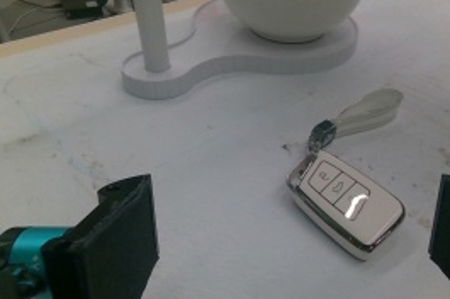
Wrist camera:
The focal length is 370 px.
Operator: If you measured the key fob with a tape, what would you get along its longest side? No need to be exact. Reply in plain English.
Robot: Looks like 6 cm.
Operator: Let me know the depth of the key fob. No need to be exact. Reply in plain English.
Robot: 20 cm.
